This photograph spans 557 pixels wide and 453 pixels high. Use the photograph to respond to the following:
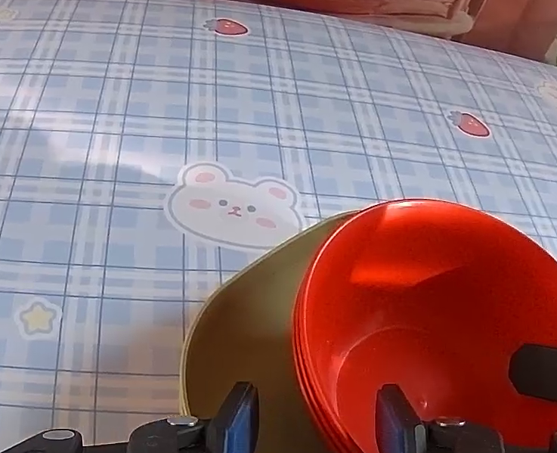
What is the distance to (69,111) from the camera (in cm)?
30.2

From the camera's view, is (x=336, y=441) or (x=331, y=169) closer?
(x=336, y=441)

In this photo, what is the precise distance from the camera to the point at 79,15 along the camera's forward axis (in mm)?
367

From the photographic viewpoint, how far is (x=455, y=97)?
0.398 meters

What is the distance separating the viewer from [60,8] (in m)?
0.371

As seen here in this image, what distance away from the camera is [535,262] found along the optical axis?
0.188m

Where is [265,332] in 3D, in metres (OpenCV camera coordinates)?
(-0.004, 0.034, 0.181)

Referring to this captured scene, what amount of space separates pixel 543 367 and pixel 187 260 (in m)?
0.159

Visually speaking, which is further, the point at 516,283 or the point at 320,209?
the point at 320,209

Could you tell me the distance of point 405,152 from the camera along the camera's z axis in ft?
1.119

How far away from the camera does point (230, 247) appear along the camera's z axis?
0.870ft

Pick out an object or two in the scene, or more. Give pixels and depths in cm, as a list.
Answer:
- olive plate (242, 326): 18.1 cm
- table (23, 205): 25.4 cm
- red bowls (438, 311): 20.1 cm

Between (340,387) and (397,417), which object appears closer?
(397,417)

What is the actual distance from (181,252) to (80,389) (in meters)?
0.080

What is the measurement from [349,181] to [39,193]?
0.165 meters

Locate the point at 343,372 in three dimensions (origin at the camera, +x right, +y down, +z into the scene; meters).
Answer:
(0.022, 0.050, 0.188)

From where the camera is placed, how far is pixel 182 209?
274mm

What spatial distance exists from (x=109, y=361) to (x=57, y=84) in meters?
0.183
